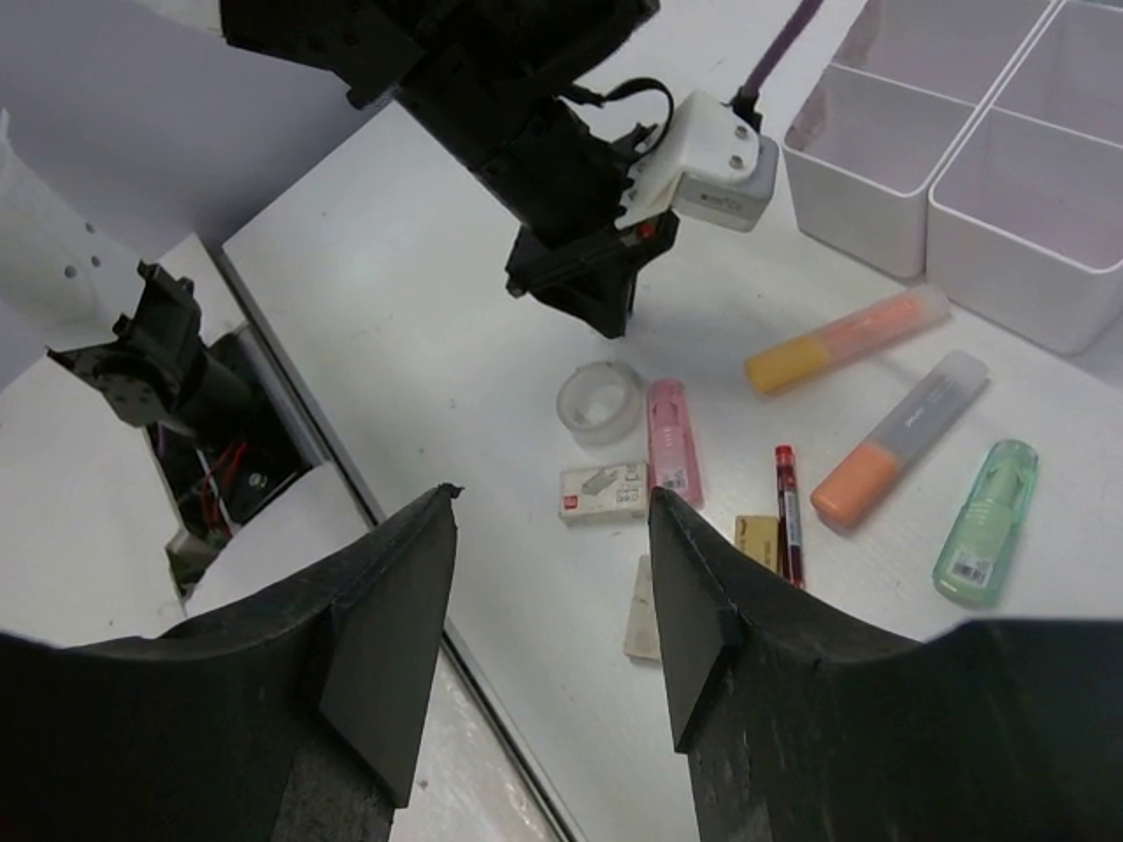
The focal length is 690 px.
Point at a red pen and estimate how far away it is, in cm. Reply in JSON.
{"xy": [785, 456], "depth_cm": 37.7}
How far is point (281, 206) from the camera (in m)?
0.708
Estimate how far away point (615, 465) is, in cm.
40.3
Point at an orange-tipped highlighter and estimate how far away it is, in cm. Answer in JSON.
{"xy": [944, 393], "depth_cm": 35.6}
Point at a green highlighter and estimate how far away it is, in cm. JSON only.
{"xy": [972, 565], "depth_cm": 31.2}
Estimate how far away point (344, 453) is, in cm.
50.8
